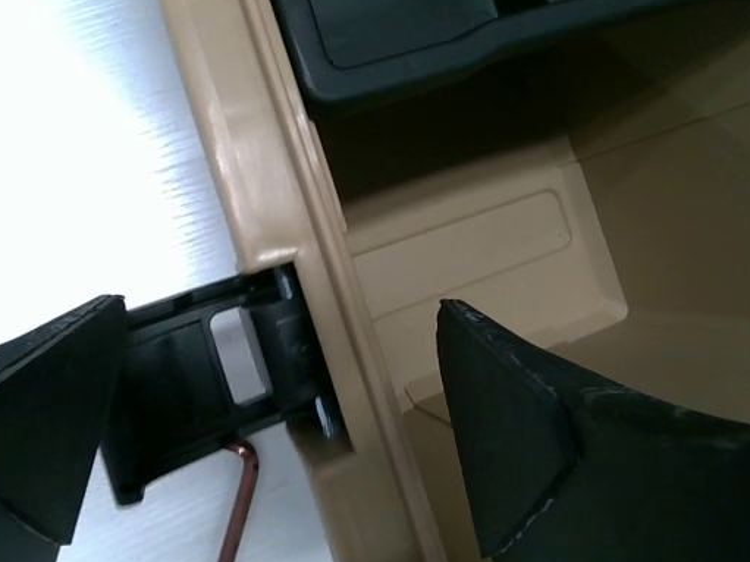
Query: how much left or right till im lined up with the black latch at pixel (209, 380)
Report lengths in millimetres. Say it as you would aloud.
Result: Left twenty-two millimetres
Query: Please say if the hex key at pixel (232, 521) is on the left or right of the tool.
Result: Left
